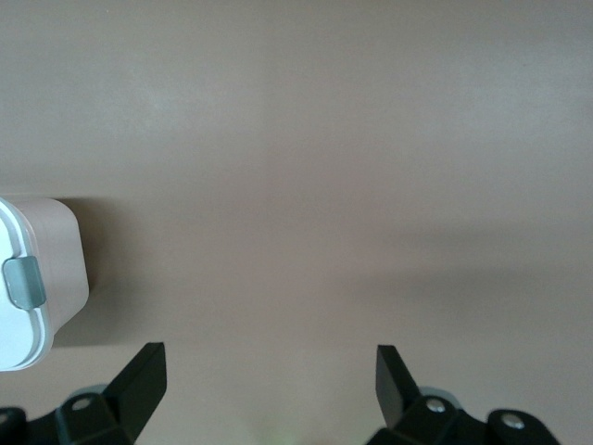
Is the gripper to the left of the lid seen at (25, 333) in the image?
No
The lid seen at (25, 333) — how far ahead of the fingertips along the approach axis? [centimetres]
27.4 cm
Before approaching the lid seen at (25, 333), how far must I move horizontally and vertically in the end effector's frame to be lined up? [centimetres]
Left by 33.0 cm, then down by 11.0 cm
